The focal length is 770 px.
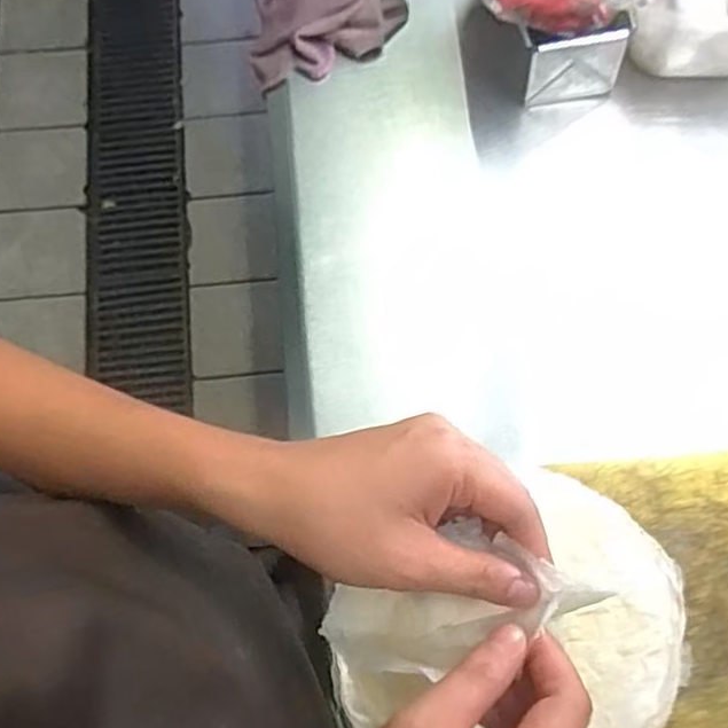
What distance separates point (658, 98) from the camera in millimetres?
674

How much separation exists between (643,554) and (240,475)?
290 millimetres

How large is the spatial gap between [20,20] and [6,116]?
24.9 cm

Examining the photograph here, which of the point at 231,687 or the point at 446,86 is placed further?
the point at 446,86

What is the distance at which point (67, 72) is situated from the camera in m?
1.83

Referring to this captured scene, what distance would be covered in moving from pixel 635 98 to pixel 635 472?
338mm

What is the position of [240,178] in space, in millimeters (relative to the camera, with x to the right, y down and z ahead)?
(-252, -373, 1683)

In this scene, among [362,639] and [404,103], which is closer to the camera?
[362,639]

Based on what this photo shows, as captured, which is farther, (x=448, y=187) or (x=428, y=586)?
(x=448, y=187)

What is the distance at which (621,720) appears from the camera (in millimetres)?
442

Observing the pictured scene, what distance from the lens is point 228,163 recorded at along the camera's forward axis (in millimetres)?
1700

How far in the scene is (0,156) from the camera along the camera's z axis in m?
1.75

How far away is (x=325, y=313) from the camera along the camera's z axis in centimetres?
60.3

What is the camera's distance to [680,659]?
18.23 inches

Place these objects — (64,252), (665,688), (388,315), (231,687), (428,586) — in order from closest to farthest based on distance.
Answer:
(231,687) → (428,586) → (665,688) → (388,315) → (64,252)

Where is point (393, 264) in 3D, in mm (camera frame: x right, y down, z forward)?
(25, -74, 614)

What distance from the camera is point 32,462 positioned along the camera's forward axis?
0.34 metres

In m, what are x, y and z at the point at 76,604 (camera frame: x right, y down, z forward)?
(-0.096, 0.082, 0.254)

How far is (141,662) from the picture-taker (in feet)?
0.86

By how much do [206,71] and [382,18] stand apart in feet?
4.11

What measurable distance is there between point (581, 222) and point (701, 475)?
0.738 ft

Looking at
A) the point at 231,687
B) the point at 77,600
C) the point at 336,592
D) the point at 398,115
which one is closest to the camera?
the point at 77,600

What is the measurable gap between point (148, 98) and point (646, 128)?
1380 millimetres
